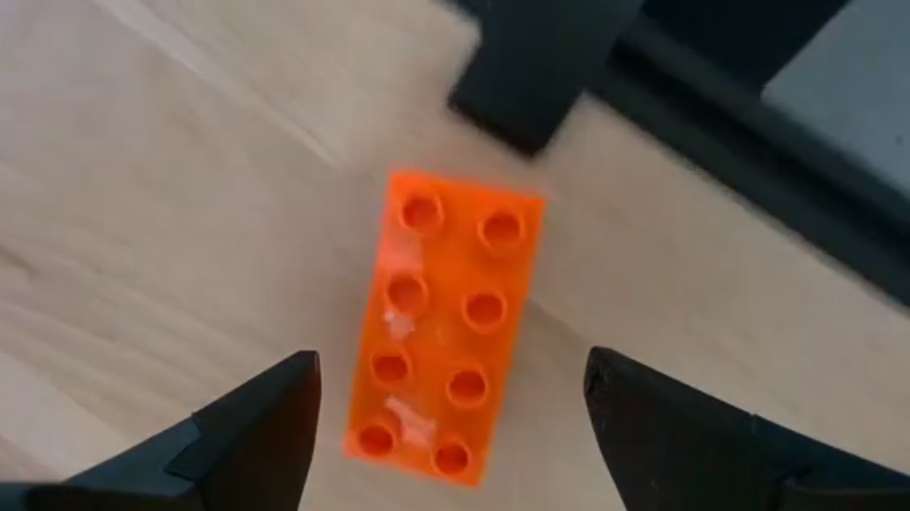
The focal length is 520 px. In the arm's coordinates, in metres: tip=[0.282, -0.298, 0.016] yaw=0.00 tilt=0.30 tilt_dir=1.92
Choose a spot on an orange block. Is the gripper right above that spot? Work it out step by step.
Orange block: at (446, 328)
Going straight down, the gripper lands at: (453, 376)
Error right in the image ≈ -0.001 m
Error up in the image ≈ 0.010 m
Image right, in the arm's axes = (cos(yaw), sin(yaw)) = (cos(0.00), sin(0.00)) = (1.000, 0.000)
Image up, in the arm's axes = (-sin(yaw), cos(yaw)) = (0.000, 1.000)
Move = error right × image right + error up × image up = -0.001 × (1.000, 0.000) + 0.010 × (0.000, 1.000) = (-0.001, 0.010) m
New position = tip + move = (0.282, -0.298) + (-0.001, 0.010) = (0.281, -0.288) m
Distance to move = √((-0.001)² + 0.010²) = 0.010 m
Lined up (within 0.02 m)? 0.010 < 0.02, so yes
